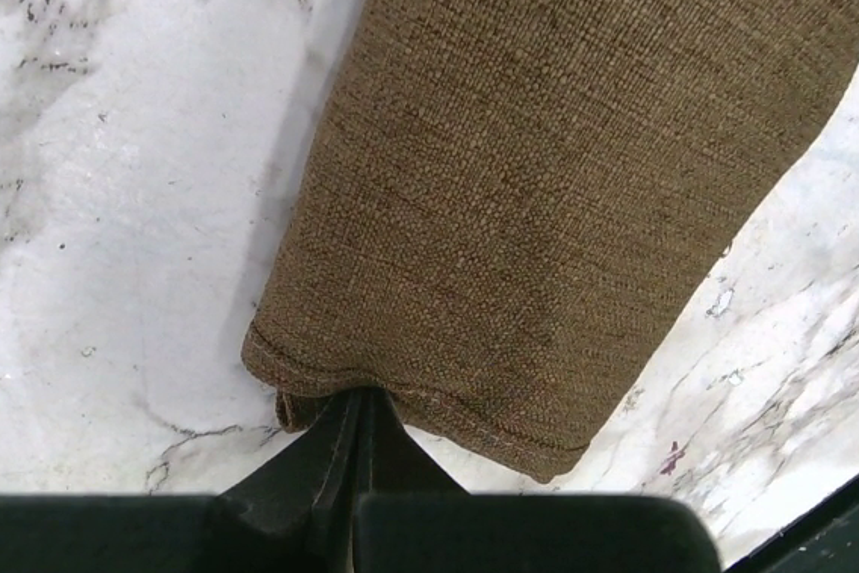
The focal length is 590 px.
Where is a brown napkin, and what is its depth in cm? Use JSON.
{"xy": [555, 129], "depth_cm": 10.2}
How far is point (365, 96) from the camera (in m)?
0.102
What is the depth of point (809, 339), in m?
0.172
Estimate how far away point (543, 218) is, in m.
0.110
